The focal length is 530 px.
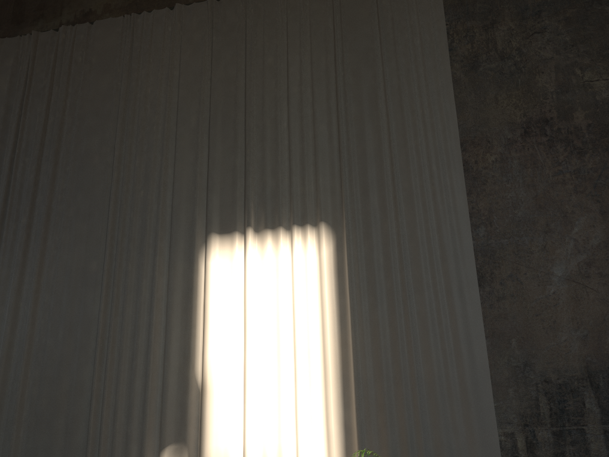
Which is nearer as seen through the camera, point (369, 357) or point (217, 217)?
point (369, 357)

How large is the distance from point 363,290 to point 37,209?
5.30 metres

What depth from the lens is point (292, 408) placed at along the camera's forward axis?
637 centimetres

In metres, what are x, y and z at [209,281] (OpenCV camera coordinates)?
(-1.30, 0.73, 7.18)

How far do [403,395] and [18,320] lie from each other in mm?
5648

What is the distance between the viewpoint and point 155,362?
22.7 ft

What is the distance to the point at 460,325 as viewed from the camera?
6.33 m

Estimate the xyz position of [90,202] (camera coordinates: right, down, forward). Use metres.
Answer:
(-3.26, -0.38, 8.15)

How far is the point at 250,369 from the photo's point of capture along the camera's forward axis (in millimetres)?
6561

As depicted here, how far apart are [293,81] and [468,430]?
5.53 meters

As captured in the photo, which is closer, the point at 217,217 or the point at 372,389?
the point at 372,389

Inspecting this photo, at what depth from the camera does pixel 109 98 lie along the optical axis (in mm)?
8898

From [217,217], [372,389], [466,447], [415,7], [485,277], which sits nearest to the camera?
[466,447]

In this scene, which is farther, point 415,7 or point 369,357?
point 415,7

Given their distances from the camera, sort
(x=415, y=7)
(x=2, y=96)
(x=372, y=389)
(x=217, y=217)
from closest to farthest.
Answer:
(x=372, y=389)
(x=217, y=217)
(x=415, y=7)
(x=2, y=96)

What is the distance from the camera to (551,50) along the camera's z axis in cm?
785

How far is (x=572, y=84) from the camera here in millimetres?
7564

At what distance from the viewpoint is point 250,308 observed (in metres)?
6.89

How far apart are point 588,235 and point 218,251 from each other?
4.85 meters

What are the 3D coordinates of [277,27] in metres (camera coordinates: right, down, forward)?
(-0.42, -3.12, 8.75)

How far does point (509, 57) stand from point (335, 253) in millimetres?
3832

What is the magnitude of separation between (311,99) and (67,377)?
530 cm

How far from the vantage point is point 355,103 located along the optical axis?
26.0ft
